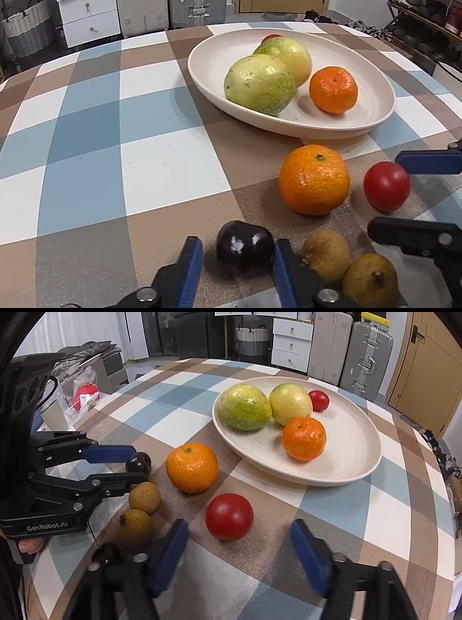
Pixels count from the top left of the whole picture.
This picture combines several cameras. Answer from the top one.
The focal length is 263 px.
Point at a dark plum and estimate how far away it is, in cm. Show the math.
Pixel: (245, 254)
Edges: (244, 222), (244, 277)
Size in the image = 277 - 222 = 55 px
Physical size ≈ 2.5 cm
Depth = focal length · physical size / size in the image = 263 · 2.5 / 55 = 12.0 cm
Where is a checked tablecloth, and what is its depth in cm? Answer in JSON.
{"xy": [82, 165], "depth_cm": 16.6}
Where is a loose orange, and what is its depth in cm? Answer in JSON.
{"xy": [314, 180], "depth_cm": 12.9}
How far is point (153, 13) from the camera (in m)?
1.26
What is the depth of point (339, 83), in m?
0.19
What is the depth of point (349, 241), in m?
0.14
